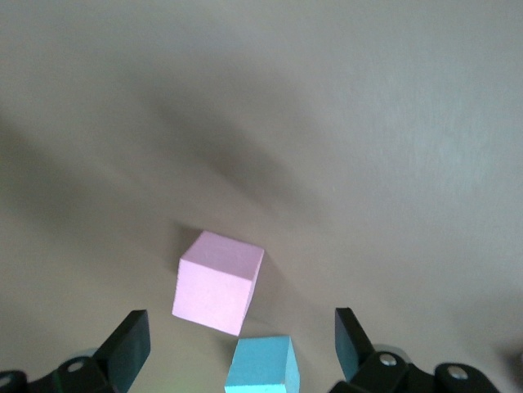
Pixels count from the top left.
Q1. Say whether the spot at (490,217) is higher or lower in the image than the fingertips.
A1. higher

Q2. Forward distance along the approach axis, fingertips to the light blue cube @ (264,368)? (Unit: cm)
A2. 12.4 cm

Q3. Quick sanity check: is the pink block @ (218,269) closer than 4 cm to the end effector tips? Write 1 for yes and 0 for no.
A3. 0

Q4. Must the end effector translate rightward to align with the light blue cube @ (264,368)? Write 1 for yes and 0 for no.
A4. 1

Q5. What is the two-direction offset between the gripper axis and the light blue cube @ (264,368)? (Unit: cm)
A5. 1.3 cm to the right and 11.8 cm down

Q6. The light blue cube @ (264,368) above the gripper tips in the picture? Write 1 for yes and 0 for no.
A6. 0

